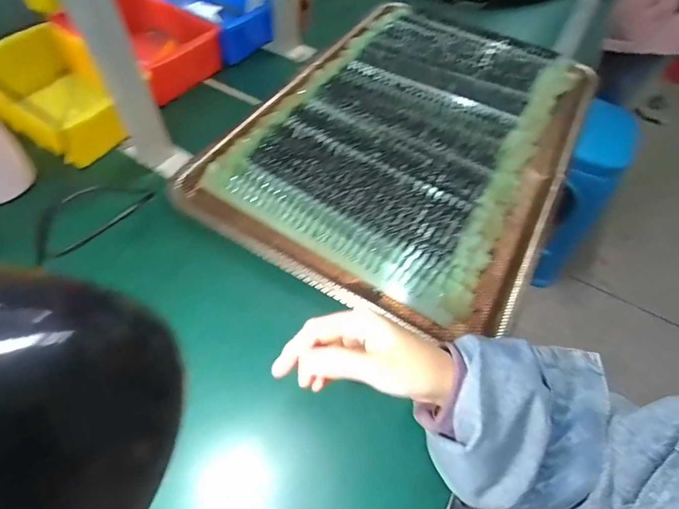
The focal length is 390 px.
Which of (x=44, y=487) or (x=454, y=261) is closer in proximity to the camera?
(x=44, y=487)

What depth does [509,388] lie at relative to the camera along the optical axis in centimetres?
27.3

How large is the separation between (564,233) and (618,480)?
3.472 feet

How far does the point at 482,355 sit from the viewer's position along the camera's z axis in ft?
0.918

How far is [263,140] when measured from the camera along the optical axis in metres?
0.469

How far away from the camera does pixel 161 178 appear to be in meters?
0.448

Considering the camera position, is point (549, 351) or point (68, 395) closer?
point (68, 395)

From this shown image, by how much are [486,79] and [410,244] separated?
13.23 inches

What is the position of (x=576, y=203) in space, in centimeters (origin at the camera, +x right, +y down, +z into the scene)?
(65.8, -14.4, 110.4)

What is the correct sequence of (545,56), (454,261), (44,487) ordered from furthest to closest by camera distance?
(545,56) → (454,261) → (44,487)

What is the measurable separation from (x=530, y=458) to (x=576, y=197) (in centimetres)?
100.9

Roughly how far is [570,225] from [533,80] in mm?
735

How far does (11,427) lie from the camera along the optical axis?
10.8cm

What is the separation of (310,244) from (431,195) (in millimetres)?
143

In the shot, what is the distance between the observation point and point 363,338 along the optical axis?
11.00 inches

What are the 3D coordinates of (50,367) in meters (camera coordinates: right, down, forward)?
(-0.090, 0.035, 0.122)

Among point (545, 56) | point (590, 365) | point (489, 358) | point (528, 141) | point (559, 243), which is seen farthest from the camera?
point (559, 243)

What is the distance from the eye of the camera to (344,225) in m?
0.416

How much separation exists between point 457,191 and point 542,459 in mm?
265

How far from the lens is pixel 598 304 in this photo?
1.314 meters

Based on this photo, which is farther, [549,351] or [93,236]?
[93,236]

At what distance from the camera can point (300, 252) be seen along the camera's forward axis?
1.349 ft

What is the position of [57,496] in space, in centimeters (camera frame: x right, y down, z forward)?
(-7.9, 6.8, 11.1)
